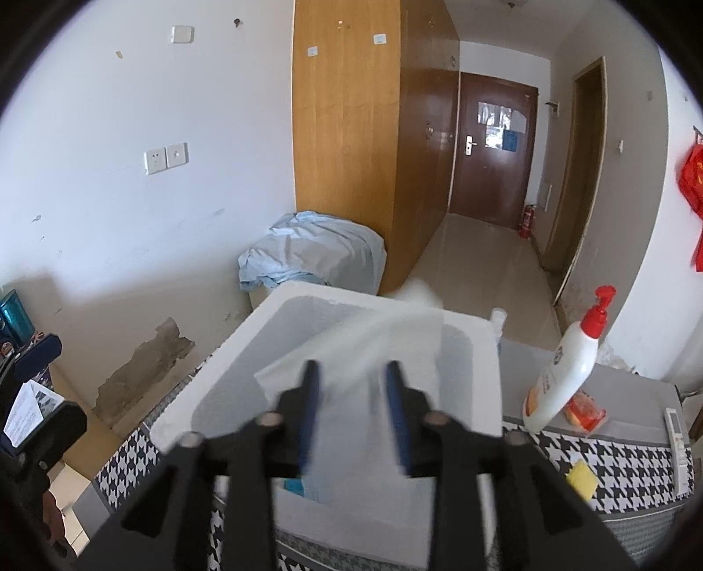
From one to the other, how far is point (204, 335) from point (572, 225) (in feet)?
9.870

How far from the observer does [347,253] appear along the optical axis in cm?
118.0

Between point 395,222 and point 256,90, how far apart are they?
0.984 m

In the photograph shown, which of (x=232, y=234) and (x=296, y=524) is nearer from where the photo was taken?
(x=296, y=524)

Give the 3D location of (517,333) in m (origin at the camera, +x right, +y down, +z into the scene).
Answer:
(1.067, 0.223, 1.495)

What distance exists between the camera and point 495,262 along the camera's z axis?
2314mm

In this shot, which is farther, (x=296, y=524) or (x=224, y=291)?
(x=224, y=291)

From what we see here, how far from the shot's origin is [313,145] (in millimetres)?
1243

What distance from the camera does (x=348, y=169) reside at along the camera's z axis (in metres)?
1.247

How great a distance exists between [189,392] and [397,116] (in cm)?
126.5

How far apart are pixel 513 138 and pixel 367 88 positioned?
2.706 metres

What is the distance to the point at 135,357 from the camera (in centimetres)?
80.1

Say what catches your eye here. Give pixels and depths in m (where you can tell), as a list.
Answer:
- thin white paper-like sheet [352,347]
- white plastic pump bottle [567,369]: 0.204 m

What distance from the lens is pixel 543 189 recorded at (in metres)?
2.450

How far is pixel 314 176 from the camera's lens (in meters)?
1.349

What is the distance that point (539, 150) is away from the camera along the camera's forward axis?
239.9 cm

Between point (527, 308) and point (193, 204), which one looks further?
point (527, 308)

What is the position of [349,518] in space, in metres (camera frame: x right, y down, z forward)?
(-0.001, 0.091, 0.084)
